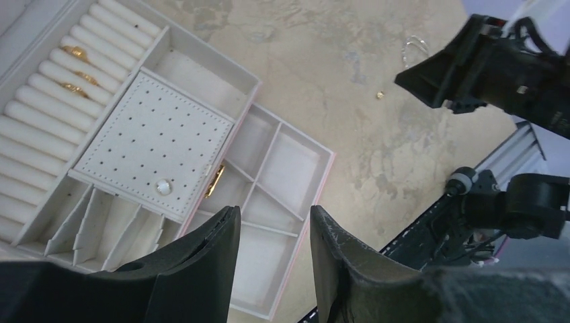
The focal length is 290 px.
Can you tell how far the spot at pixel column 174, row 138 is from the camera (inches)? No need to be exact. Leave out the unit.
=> 10
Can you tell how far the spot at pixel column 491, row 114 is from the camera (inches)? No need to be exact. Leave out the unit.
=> 23
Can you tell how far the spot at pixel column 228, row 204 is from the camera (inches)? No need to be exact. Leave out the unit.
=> 13
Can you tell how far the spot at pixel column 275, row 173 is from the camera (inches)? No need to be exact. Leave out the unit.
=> 15
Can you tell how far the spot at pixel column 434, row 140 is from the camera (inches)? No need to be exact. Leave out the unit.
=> 20
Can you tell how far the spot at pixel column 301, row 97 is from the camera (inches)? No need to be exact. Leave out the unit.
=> 16
